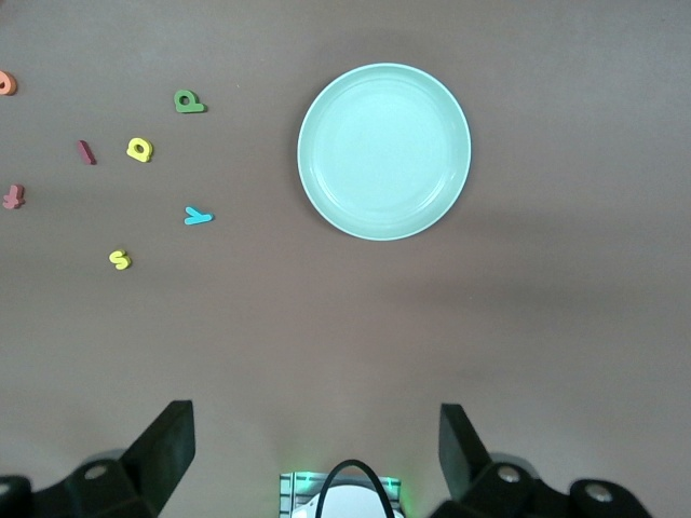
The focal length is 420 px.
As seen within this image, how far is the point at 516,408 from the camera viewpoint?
0.62 metres

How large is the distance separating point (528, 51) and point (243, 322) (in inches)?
19.10

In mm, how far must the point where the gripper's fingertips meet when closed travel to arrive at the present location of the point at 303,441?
539

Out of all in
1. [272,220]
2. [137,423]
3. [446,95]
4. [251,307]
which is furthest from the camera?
[137,423]

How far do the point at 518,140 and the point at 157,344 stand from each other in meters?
0.55

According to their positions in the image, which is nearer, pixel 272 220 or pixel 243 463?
pixel 272 220

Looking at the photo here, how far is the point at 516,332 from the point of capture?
0.58m

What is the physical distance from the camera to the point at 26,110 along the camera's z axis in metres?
0.48

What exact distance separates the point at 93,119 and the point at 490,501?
560 mm

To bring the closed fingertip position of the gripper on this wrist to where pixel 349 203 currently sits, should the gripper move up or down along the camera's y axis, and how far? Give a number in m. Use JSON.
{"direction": "up", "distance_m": 0.130}

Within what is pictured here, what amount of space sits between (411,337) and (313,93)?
0.34 m

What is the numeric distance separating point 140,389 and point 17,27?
47.9 centimetres

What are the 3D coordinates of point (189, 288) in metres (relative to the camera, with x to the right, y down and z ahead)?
(-0.214, 0.038, 0.562)

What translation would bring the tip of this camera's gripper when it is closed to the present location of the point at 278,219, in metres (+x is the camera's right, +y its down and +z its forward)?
(-0.078, -0.112, 0.365)

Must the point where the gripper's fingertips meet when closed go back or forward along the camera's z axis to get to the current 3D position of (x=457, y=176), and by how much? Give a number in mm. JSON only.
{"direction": "forward", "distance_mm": 327}

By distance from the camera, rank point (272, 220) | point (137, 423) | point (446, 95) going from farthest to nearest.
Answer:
1. point (137, 423)
2. point (272, 220)
3. point (446, 95)

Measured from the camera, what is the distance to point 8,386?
618 mm

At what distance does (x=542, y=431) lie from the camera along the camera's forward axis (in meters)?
0.64

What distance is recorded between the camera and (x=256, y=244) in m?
0.54

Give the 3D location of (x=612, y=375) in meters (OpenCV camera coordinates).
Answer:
(0.386, 0.167, 0.604)

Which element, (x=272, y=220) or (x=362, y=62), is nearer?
(x=362, y=62)

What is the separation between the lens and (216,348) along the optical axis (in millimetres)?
593

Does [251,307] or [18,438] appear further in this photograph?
[18,438]

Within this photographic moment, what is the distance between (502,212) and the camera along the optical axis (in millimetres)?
523

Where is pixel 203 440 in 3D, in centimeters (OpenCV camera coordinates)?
(-22.7, 28.3, 65.1)

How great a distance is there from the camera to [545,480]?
26.47 inches

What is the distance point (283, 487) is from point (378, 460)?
0.17 metres
